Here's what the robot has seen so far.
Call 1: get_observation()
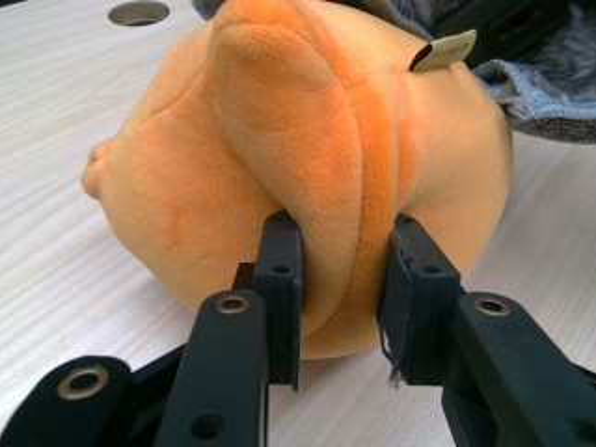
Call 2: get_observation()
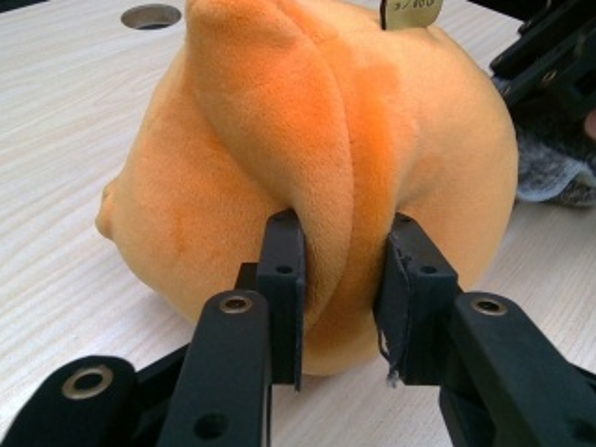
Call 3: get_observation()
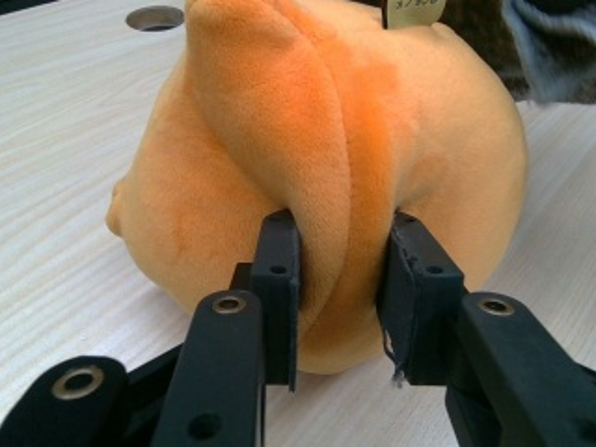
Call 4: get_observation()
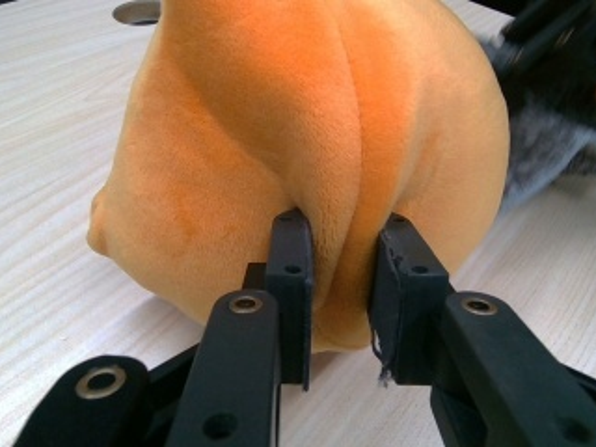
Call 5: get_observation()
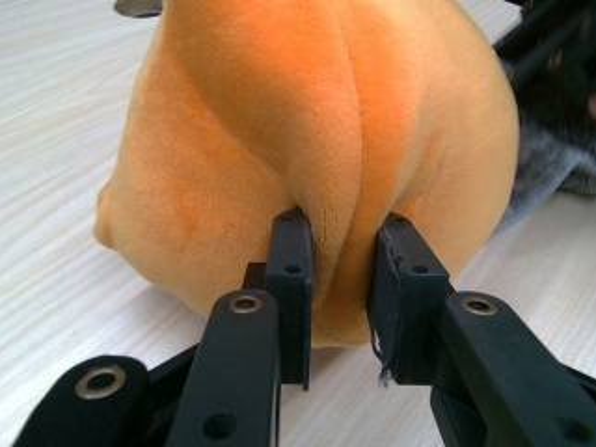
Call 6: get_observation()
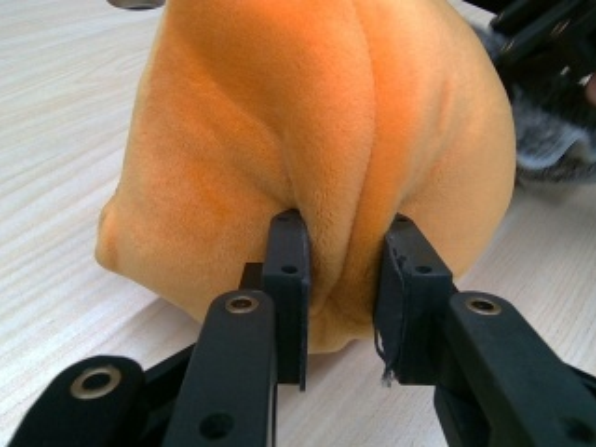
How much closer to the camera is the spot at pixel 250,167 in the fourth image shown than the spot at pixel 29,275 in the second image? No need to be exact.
8 centimeters.
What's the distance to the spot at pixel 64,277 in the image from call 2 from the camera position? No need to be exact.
18 centimeters.
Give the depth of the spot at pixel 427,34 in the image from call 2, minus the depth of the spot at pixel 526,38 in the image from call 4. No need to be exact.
-7 centimeters.
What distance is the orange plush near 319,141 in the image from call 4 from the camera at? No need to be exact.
10 centimeters.
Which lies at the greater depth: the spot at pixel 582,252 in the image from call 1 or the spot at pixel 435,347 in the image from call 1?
The spot at pixel 582,252 in the image from call 1.
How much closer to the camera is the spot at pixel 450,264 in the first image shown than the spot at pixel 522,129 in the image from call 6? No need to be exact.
9 centimeters.
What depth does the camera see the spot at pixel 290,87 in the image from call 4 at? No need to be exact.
10 centimeters.
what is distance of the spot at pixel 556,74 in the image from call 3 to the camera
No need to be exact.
13 centimeters.
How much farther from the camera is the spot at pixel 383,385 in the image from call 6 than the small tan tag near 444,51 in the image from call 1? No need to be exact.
3 centimeters.
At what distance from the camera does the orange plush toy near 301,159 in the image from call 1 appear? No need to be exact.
9 centimeters.
